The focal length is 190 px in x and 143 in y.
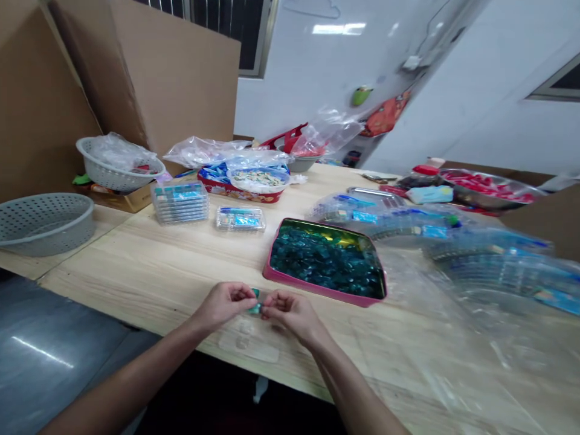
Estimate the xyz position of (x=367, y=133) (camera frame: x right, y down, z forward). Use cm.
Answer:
(56.8, -87.6, 175.2)

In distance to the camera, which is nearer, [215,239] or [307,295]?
[307,295]

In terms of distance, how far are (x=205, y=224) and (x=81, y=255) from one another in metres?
0.332

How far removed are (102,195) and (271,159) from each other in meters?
0.661

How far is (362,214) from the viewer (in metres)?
0.622

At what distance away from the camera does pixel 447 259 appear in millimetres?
659

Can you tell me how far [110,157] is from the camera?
37.8 centimetres

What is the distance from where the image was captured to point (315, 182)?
3.237 ft

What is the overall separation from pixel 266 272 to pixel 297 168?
750 millimetres

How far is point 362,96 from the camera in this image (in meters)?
1.716

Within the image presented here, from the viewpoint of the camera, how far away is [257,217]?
1.970ft

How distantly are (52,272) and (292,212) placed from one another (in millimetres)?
697

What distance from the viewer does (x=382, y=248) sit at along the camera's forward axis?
1.989 ft

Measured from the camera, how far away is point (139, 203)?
49.9cm

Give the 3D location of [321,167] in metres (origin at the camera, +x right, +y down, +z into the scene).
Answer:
(0.160, -0.374, 1.170)

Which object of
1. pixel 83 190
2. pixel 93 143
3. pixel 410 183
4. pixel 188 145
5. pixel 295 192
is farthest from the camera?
pixel 410 183

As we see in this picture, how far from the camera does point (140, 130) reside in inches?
19.47

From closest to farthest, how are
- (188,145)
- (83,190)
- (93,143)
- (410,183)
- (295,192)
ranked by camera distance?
(93,143)
(83,190)
(188,145)
(295,192)
(410,183)

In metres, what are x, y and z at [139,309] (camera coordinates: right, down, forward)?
(-0.283, 0.240, 0.297)

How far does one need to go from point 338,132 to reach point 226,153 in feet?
1.754

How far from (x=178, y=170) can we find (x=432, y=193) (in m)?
1.072

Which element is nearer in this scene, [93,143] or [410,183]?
[93,143]
